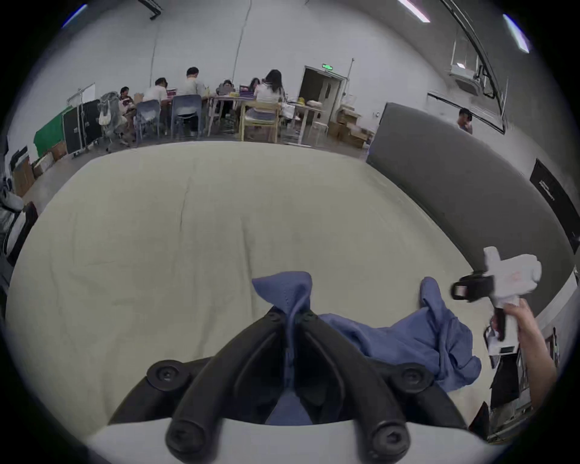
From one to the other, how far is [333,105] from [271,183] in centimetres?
628.7

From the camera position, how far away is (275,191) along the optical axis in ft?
1.689

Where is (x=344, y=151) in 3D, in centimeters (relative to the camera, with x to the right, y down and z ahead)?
(126.0, -187.5, 356.6)

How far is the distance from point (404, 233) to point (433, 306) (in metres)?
0.315

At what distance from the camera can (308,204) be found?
0.502 meters

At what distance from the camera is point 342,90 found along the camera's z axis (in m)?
4.378

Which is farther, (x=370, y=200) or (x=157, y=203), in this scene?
(x=370, y=200)

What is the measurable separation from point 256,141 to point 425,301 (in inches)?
119.86

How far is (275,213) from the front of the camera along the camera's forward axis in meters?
0.438

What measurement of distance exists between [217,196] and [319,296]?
362 mm

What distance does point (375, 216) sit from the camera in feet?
1.790

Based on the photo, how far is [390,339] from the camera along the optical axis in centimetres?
19.4

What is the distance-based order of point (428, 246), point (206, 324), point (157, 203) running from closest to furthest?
point (206, 324)
point (157, 203)
point (428, 246)

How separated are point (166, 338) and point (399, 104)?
1.440m

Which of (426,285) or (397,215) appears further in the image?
(397,215)

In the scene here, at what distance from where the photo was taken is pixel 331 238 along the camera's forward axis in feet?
1.353

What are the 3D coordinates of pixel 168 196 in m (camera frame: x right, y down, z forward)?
(-0.342, -0.101, 0.397)

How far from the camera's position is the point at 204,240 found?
12.77 inches

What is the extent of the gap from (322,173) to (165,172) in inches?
24.92

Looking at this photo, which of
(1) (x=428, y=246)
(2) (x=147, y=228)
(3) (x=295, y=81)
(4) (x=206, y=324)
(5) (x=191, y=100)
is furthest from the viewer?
(3) (x=295, y=81)

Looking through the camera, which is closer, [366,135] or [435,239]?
[435,239]

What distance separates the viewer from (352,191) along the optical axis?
651 millimetres

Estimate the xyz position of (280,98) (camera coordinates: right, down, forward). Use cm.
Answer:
(-14.0, -186.3, 191.7)
